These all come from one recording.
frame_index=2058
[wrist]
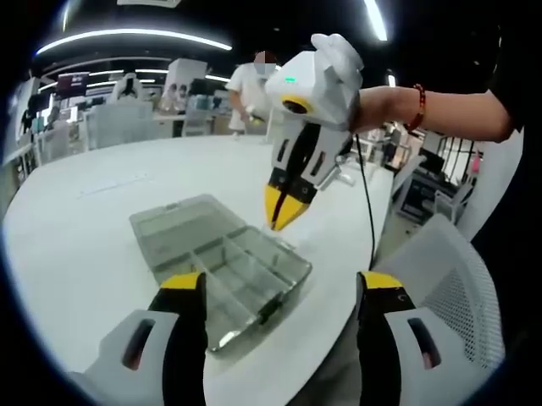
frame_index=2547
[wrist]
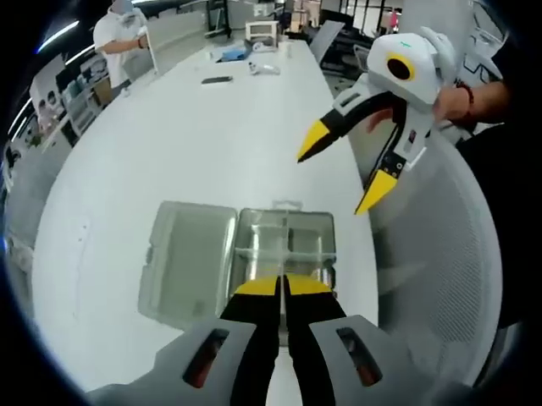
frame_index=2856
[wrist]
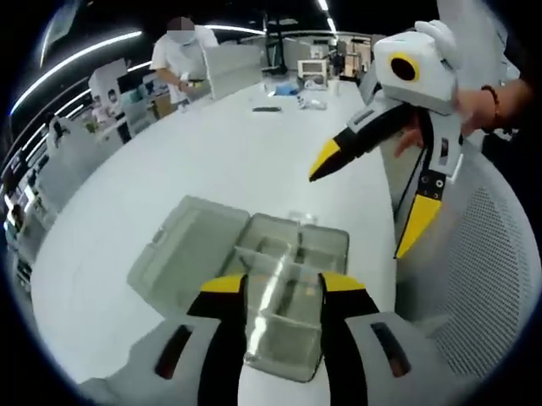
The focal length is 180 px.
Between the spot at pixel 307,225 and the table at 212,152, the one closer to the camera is the spot at pixel 307,225.
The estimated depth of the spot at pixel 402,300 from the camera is 0.152 m.
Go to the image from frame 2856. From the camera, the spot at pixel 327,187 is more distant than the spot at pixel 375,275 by 0.123 m.
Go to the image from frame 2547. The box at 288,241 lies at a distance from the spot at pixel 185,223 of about 0.144 m.
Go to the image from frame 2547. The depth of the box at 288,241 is 0.244 m.
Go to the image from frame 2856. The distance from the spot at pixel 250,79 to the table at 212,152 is 1.129 m.
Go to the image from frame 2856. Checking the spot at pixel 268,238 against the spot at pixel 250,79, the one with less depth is the spot at pixel 268,238.
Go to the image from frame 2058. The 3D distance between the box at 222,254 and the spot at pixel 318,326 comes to 0.164 m.
